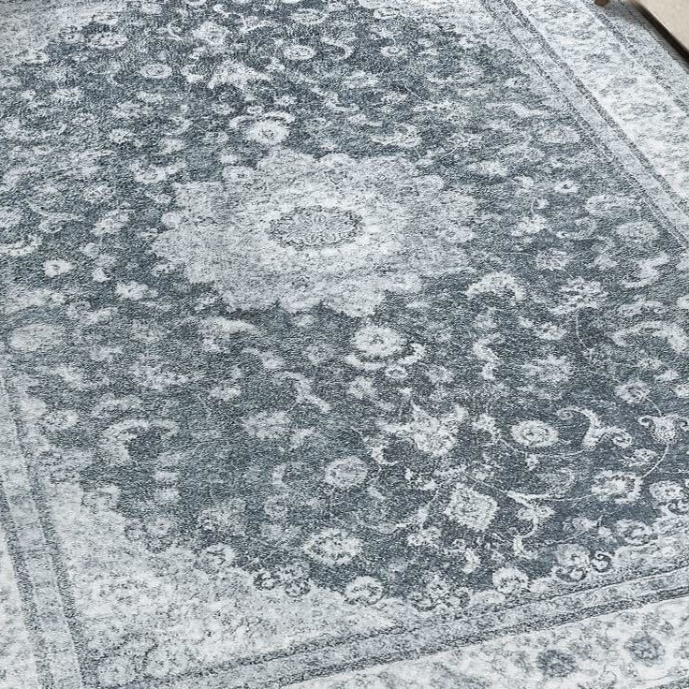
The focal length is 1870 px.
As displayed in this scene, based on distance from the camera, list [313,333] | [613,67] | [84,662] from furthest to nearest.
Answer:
1. [613,67]
2. [313,333]
3. [84,662]

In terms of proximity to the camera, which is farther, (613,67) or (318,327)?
(613,67)

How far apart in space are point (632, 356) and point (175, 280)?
0.72 metres

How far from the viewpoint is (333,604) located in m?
2.33

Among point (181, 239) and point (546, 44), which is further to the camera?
point (546, 44)

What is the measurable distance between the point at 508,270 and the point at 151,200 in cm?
63

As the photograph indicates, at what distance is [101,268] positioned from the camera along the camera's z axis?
2972mm

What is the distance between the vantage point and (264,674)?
223 centimetres

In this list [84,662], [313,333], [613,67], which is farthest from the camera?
[613,67]

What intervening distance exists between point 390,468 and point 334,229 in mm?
624

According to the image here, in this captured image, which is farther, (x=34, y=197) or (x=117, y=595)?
(x=34, y=197)

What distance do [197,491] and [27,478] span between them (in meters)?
0.23

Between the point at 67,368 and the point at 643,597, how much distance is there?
3.05 ft

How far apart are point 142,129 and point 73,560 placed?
113cm

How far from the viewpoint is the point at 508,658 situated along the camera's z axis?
2.24 m

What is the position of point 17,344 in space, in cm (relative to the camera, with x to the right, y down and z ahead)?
(-48, 0, 281)

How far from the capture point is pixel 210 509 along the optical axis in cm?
248

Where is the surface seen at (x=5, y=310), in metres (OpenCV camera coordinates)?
(-0.52, -0.05, 2.88)

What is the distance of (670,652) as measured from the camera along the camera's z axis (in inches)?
88.2

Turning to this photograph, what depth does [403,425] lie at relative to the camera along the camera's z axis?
262 centimetres

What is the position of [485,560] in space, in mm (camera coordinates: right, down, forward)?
(179, 271, 2386)

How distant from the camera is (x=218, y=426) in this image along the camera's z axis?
8.62ft

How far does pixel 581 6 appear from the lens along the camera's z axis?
12.2 feet
